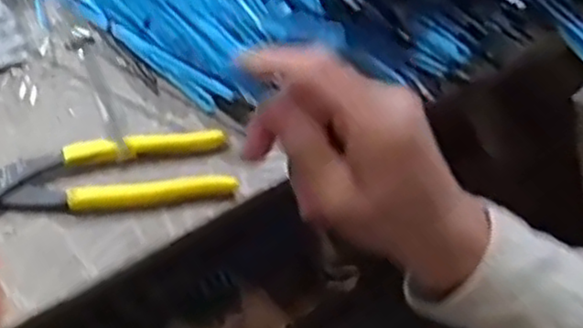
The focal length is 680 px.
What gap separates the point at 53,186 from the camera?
16.16 inches

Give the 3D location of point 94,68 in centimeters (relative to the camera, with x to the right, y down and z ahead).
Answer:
(-14.3, -6.9, 47.7)

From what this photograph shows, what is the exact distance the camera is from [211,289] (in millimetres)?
932

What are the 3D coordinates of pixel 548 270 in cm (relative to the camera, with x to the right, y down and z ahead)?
(11.5, 4.9, 35.5)

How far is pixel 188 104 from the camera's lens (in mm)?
472

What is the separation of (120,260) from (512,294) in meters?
0.204

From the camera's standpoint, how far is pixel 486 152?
1.182 meters

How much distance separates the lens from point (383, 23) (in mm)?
504

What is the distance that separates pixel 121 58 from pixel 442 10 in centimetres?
23.0

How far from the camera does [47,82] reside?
46.2cm

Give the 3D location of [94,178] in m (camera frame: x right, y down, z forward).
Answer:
(-0.126, 0.009, 0.423)

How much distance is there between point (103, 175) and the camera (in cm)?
42.6

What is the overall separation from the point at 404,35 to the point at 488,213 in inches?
7.15

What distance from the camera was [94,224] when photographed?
406mm

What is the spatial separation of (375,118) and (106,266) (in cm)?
18.3

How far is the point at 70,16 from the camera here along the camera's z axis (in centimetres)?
49.2

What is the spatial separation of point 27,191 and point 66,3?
0.552 feet
